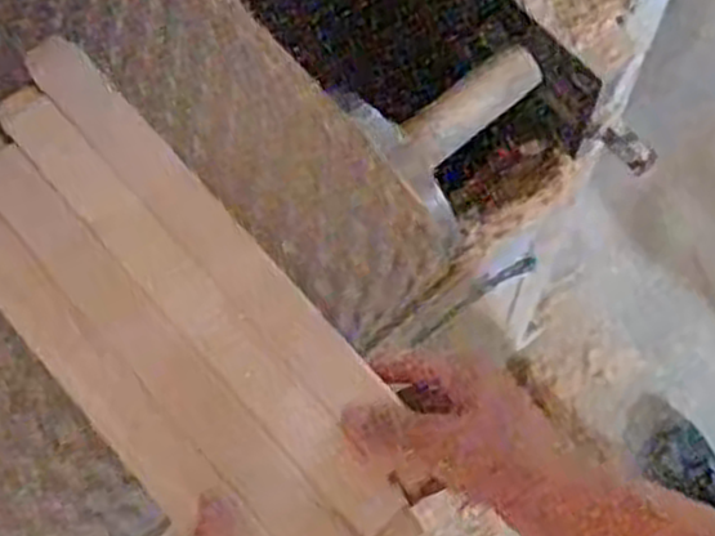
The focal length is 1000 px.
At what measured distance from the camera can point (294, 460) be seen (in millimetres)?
505

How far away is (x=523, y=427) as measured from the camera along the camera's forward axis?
143.2cm

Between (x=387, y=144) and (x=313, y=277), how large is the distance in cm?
9.1

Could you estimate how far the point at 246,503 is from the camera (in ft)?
1.634

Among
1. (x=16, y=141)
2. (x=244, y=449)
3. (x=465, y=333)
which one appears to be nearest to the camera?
(x=244, y=449)

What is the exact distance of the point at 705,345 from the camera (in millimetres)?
1461

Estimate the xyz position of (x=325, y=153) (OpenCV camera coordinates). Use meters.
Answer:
(-0.018, -0.067, 0.586)

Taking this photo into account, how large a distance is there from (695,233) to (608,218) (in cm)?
16.0

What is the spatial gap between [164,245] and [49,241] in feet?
0.199

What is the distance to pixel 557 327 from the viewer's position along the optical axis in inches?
57.82

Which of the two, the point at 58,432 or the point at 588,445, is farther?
the point at 588,445

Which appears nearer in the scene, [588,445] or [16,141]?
[16,141]

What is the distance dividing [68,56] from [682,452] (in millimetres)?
1089

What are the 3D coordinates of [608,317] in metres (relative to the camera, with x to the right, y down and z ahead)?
(0.378, 0.075, 1.479)

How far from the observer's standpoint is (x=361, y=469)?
50.7 cm

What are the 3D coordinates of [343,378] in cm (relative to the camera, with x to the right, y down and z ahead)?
(-0.6, 5.6, 52.2)

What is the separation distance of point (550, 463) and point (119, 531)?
964 millimetres

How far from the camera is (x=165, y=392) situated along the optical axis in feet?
1.700

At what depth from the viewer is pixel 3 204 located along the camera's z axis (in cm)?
55.9

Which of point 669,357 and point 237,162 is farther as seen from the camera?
point 669,357

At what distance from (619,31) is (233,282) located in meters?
0.292

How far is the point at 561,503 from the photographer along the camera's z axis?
1.420 metres

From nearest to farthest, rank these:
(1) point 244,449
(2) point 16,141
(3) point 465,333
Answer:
(1) point 244,449, (2) point 16,141, (3) point 465,333
